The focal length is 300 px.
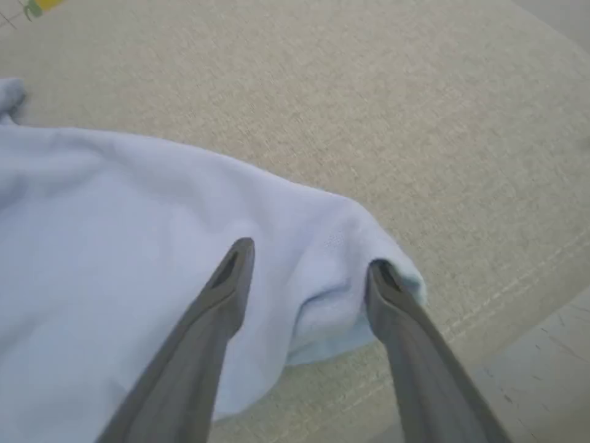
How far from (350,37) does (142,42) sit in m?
0.172

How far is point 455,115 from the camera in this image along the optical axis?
18.2 cm

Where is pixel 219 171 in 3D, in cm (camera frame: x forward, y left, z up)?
(16.6, 4.1, 2.8)

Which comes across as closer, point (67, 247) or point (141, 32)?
point (67, 247)

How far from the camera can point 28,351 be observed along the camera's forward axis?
158 mm

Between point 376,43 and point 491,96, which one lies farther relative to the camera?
point 376,43

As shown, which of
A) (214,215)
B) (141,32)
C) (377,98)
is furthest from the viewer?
(141,32)

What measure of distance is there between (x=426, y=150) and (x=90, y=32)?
0.308m

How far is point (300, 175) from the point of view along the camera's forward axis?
17.6 centimetres

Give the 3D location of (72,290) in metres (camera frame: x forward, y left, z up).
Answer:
(0.172, 0.129, -0.040)

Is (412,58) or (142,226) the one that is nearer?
(142,226)

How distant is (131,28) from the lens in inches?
10.19

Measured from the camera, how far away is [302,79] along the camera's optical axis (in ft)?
0.668

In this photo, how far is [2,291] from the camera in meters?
0.173

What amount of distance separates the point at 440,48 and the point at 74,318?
28.9 cm

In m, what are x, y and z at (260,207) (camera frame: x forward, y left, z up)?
(0.164, 0.018, 0.007)

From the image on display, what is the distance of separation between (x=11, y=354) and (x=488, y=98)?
311 millimetres

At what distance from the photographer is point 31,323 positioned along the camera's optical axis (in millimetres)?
165

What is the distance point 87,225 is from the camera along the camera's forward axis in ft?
0.600

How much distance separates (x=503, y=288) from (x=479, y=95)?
0.121 m

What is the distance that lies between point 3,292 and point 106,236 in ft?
0.223

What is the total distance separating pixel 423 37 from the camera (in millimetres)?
215

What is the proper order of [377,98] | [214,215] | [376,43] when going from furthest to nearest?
[376,43]
[377,98]
[214,215]
